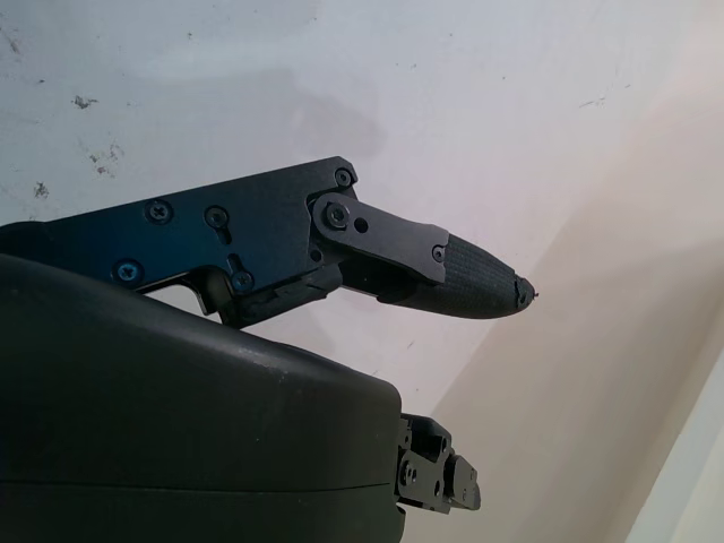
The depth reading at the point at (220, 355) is 62 millimeters.
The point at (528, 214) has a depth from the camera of 408 millimeters.
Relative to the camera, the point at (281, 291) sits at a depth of 82 millimeters.
